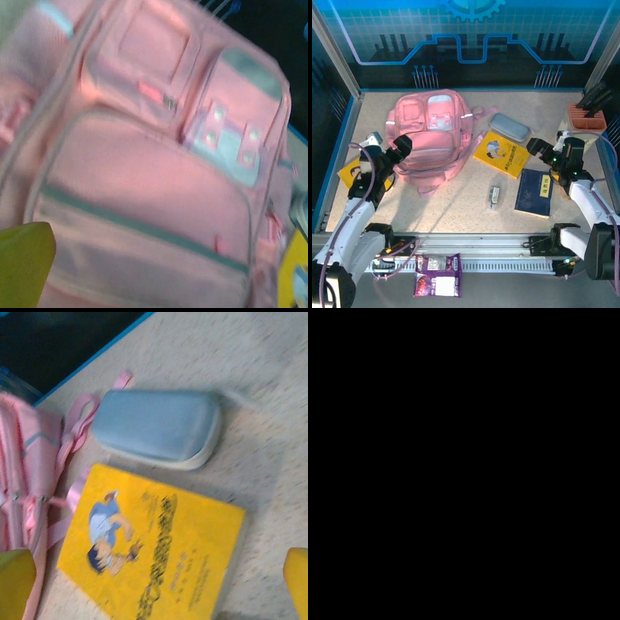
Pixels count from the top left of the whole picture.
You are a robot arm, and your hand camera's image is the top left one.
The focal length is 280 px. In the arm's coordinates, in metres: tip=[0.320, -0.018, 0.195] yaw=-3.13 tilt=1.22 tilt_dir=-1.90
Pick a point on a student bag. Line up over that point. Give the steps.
Student bag: pixel (157, 165)
Where the gripper would land: (50, 280)
Offset right in the image ≈ 0.068 m
Offset up in the image ≈ 0.105 m
Image right, in the arm's axes = (cos(yaw), sin(yaw)) = (cos(-3.13), sin(-3.13)) = (-1.000, -0.012)
Image up, in the arm's axes = (-sin(yaw), cos(yaw)) = (0.012, -1.000)
Move = offset right · image right + offset up · image up = 0.068 · (-1.000, -0.012) + 0.105 · (0.012, -1.000) = (-0.067, -0.106) m
New position = tip + move = (0.320, -0.018) + (-0.067, -0.106) = (0.253, -0.124) m
Length of the move = √((-0.067)² + (-0.106)²) = 0.125 m
Lined up to begin with (within 0.02 m)? 0.125 ≥ 0.02, so no
